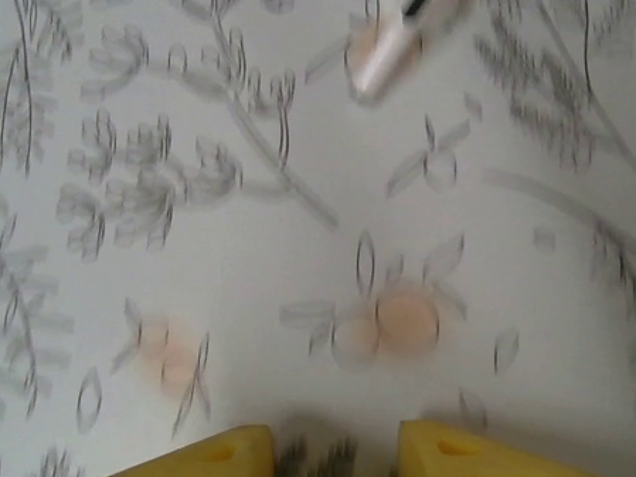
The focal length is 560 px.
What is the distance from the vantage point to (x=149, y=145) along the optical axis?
0.116 metres

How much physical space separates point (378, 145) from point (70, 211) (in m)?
0.064

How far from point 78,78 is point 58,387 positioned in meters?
0.066

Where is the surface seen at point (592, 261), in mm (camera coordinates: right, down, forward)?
(51, 4, 100)

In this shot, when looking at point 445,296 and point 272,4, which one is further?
point 272,4

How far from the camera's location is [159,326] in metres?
0.106

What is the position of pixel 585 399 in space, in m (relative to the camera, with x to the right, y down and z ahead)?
(0.046, 0.028, 0.094)

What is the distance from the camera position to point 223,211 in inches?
4.35

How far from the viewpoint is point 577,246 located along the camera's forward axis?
10.1cm

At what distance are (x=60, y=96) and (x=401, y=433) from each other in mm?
99

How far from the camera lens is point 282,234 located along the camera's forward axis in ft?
0.354

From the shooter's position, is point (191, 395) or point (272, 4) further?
point (272, 4)

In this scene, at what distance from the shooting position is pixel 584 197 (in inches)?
4.08

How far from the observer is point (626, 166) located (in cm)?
10.5

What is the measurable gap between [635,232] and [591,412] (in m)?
0.034

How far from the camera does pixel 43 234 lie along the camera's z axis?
0.113 meters

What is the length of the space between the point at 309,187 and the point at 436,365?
0.042m

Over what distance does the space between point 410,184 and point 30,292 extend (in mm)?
78

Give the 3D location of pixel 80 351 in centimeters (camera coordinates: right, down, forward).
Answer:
(-4.5, 2.2, 10.6)

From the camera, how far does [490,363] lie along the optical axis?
9.8cm
